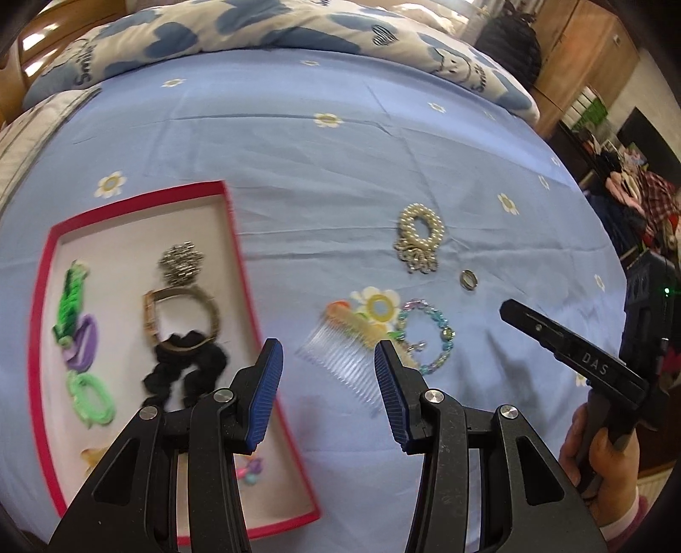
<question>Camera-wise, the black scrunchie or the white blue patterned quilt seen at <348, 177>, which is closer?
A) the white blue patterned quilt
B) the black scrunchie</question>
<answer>B) the black scrunchie</answer>
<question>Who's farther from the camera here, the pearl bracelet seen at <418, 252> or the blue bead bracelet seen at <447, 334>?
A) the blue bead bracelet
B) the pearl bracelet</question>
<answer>B) the pearl bracelet</answer>
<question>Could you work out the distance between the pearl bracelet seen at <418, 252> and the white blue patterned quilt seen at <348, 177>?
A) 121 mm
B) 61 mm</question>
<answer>A) 121 mm</answer>
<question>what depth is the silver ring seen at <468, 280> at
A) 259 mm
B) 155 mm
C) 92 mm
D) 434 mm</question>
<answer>A) 259 mm</answer>
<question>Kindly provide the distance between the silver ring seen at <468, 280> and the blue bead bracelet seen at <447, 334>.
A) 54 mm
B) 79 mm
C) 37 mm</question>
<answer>B) 79 mm</answer>
